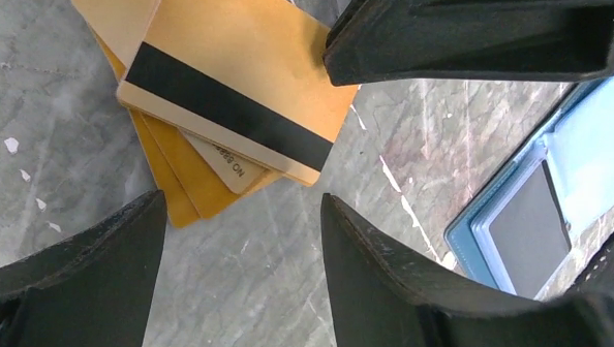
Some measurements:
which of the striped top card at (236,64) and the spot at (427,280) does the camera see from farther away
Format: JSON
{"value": "striped top card at (236,64)"}
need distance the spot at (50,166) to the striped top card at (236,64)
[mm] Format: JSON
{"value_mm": 67}
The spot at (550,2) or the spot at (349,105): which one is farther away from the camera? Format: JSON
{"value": "spot at (349,105)"}
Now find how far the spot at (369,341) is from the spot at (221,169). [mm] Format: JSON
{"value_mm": 89}
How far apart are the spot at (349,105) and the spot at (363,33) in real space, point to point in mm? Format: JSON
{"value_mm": 45}
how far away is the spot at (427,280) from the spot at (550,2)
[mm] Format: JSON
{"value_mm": 82}
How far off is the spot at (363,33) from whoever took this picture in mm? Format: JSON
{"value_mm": 137}
